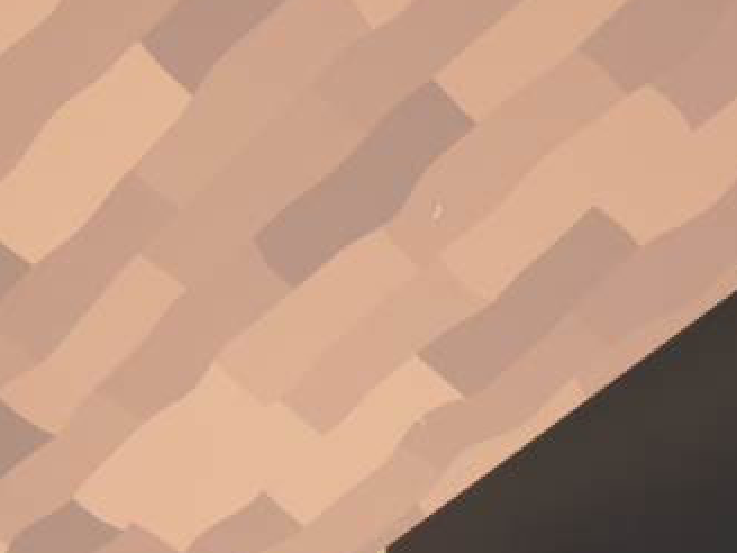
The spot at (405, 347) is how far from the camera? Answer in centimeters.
Roughly 25.6 centimeters.

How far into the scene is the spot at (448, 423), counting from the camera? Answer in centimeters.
26.9 centimeters.

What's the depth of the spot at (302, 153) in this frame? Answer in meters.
The spot at (302, 153) sits about 0.229 meters away.

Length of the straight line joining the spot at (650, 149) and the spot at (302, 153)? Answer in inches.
Around 3.0 inches, point to point.

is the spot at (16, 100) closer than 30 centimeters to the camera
yes

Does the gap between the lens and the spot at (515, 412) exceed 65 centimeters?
no

